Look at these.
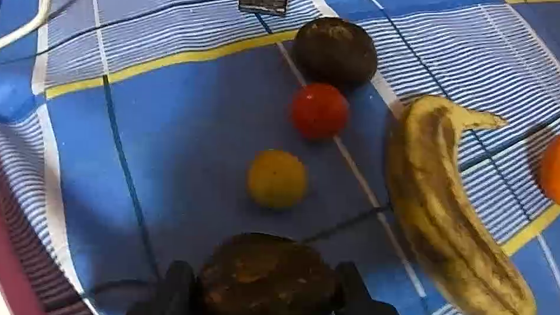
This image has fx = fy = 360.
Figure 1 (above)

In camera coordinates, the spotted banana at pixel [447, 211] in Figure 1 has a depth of 12.4 cm.
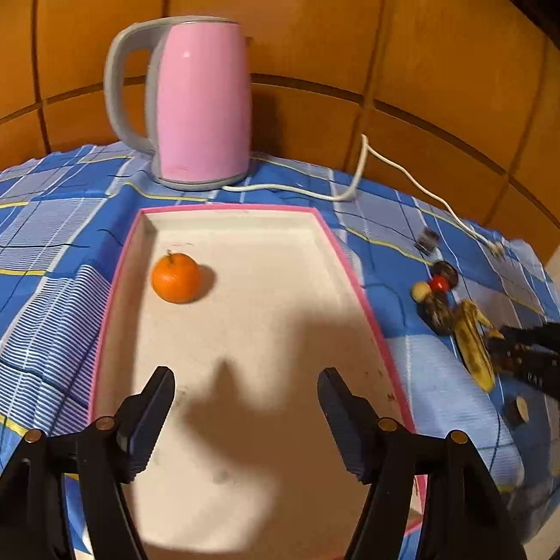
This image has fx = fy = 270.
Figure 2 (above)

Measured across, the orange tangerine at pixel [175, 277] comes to 3.8 cm.
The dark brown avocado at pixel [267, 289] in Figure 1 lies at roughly 10.3 cm from the camera.
